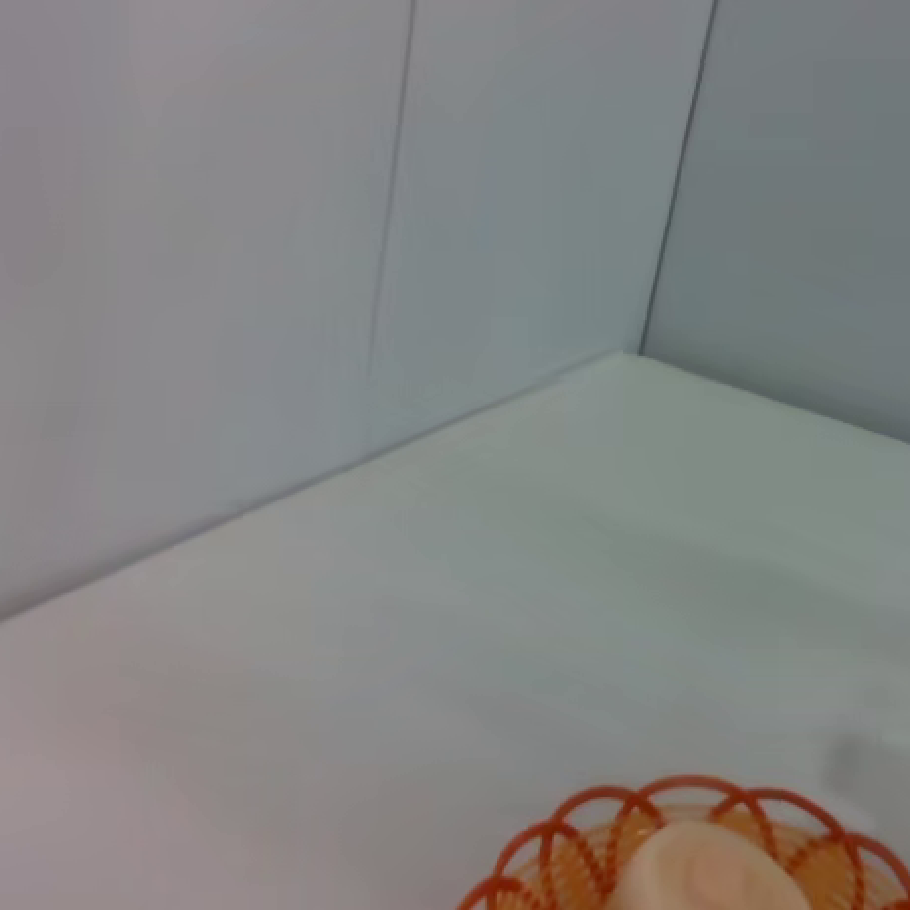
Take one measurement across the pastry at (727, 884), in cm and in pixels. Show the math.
True size ≈ 5.2 cm
Opposite edges: (618, 884), (796, 884)
Size in pixels = 796 - 618 = 178 px
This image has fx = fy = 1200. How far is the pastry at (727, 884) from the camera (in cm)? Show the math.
Depth = focal length · true size / size in pixels = 1200 · 5.2 / 178 = 35.1 cm
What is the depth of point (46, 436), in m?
0.485
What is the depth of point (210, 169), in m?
0.514
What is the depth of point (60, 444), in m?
0.493
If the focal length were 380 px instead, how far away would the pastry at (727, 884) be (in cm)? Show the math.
Depth = focal length · true size / size in pixels = 380 · 5.2 / 178 = 11.1 cm
